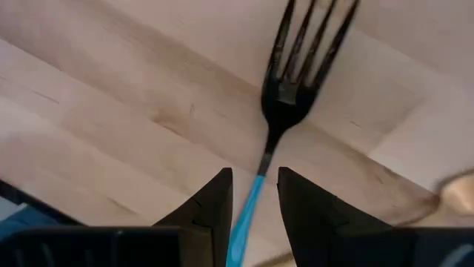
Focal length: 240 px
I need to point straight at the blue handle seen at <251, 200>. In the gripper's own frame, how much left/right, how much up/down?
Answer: 0.1 cm left / 3.5 cm down.
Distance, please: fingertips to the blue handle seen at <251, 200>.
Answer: Approximately 4.6 cm.
